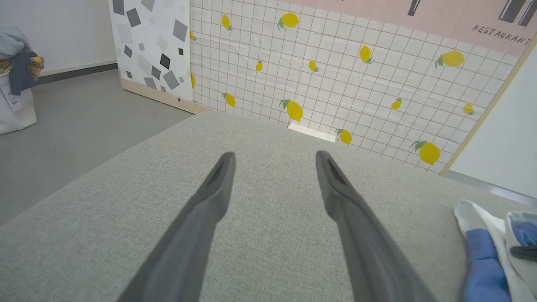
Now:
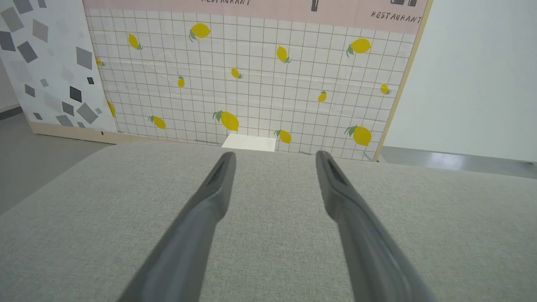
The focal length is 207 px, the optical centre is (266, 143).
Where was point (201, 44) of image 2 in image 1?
[287, 33]
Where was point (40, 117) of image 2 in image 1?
[130, 76]
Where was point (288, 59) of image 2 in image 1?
[369, 60]
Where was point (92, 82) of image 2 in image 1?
[182, 53]
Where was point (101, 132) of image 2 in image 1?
[178, 99]
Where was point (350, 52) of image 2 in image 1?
[440, 63]
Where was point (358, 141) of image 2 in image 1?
[424, 158]
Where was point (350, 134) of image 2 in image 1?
[417, 149]
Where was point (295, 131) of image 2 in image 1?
[357, 133]
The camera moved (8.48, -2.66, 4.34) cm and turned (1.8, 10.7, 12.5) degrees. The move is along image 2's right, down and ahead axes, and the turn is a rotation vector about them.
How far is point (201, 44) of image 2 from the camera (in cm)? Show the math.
Same point in image 1: (287, 33)
Lens distortion: small
Corrected for the turn = (287, 33) rotated by (-1.8, -10.7, -12.5) degrees = (225, 42)
Disparity in x = 225 - 201 = 24 px
Pixels from centre = 225 - 266 = -41 px
Depth = (focal length * move right - pixels from centre * move ahead) / disparity = (207 * 8.48 - (-41) * 4.34) / 24 = (1755.36 - (-177.94)) / 24 = 1933.3 / 24 = 80.6 cm
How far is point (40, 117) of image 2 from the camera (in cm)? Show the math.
Same point in image 1: (130, 76)
Lens distortion: too large to triangulate
Depth ~ 105.2 cm
